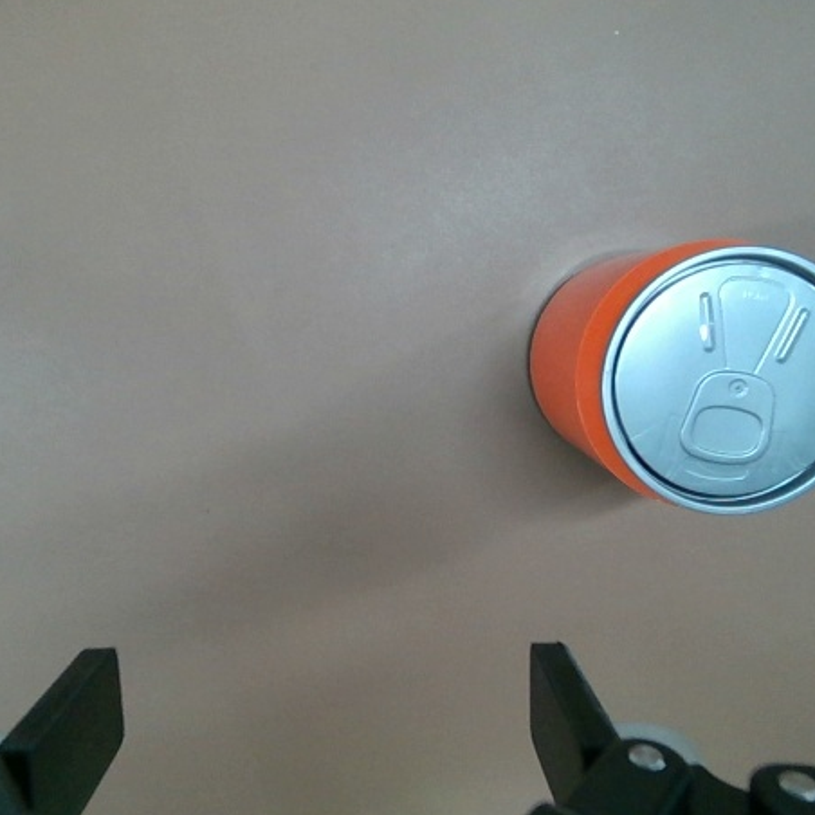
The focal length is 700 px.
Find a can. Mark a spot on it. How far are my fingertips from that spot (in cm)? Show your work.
Where the fingertips would meet: at (326, 655), depth ~ 16.4 cm
Can: at (705, 366), depth ~ 42.5 cm
Forward = object depth - fingertip depth = 42.5 - 16.4 = 26.1 cm
Right of the fingertips ~ 21.5 cm
Down from the fingertips ~ -8.1 cm
Straight-line distance = sqrt(forward**2 + right**2 + down**2) = sqrt(26.1**2 + 21.5**2 + (-8.1)**2) = 34.8 cm
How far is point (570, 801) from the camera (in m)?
0.088
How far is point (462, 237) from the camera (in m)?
0.613
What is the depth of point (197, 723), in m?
0.694
